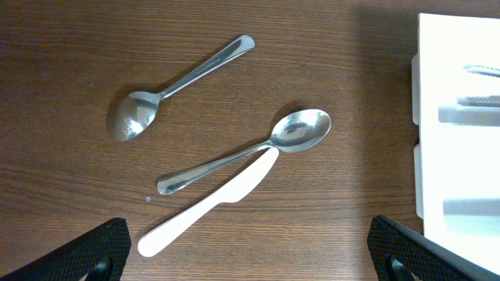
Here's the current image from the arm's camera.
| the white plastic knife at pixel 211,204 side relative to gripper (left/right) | left |
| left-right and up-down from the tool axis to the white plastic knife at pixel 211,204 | 4 cm left, 11 cm down |
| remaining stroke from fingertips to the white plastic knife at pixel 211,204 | 14 cm |
